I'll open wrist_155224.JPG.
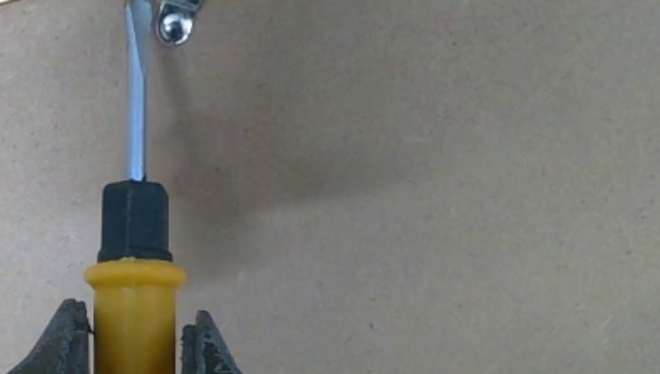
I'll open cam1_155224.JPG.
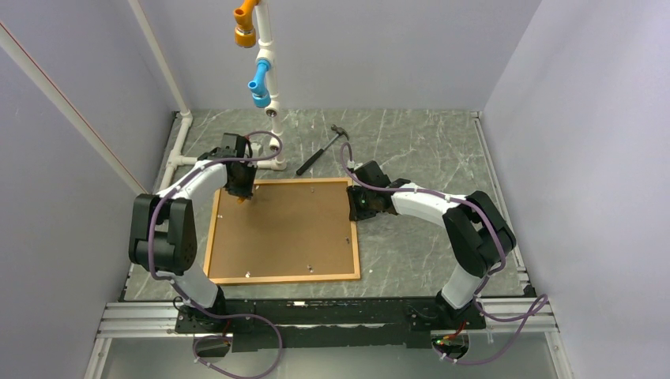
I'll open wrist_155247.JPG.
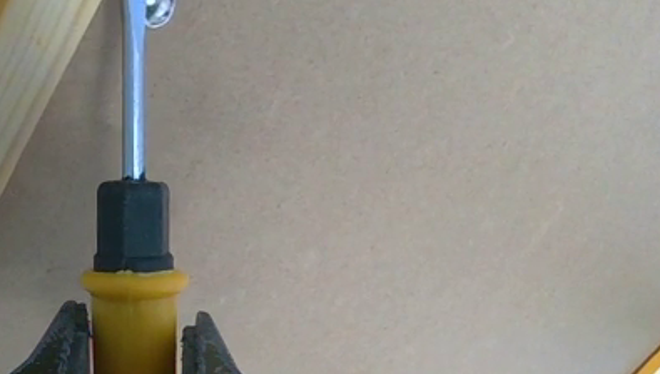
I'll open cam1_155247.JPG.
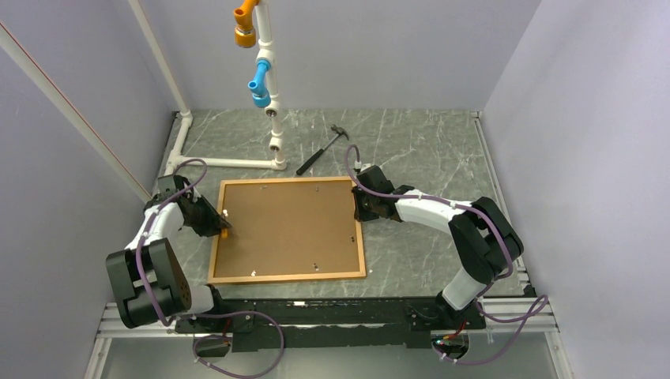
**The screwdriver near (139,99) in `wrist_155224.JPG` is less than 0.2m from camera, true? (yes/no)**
Yes.

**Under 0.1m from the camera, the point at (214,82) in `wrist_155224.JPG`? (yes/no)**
No.

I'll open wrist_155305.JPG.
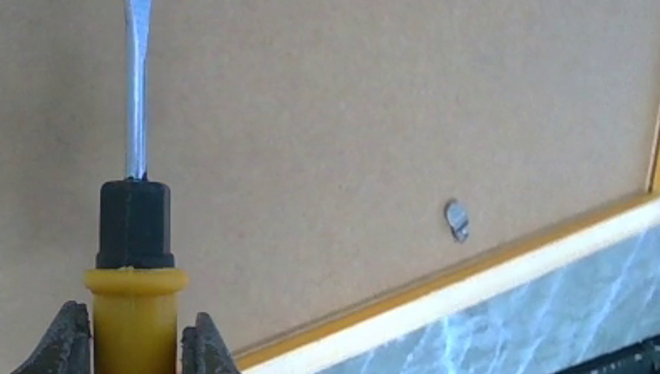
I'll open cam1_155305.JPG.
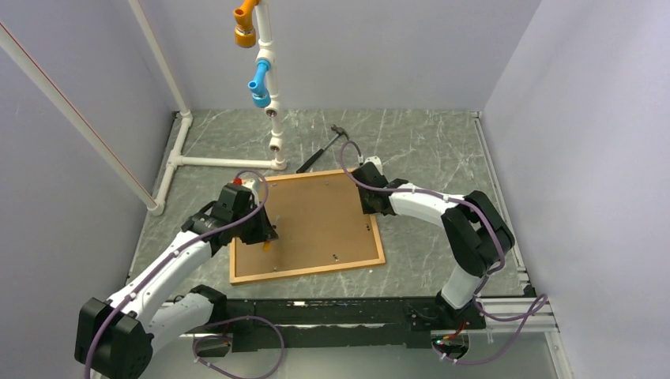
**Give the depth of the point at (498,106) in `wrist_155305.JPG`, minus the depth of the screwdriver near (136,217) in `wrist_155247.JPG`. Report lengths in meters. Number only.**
0.177

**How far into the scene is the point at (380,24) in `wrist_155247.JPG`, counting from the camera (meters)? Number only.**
0.179

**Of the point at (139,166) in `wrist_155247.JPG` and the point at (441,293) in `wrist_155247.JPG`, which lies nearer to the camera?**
point at (139,166) in `wrist_155247.JPG`

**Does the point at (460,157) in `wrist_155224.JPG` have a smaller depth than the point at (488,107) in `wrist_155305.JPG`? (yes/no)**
Yes.

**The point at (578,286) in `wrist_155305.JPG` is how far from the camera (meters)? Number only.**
0.396

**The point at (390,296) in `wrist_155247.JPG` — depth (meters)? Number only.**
0.247

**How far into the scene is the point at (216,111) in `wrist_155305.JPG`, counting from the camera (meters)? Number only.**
0.224

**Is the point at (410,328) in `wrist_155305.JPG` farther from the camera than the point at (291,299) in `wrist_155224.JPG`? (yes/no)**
Yes.

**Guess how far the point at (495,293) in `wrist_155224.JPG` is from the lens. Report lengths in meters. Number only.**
0.195

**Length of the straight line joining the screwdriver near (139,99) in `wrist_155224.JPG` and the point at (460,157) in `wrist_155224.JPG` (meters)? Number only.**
0.076

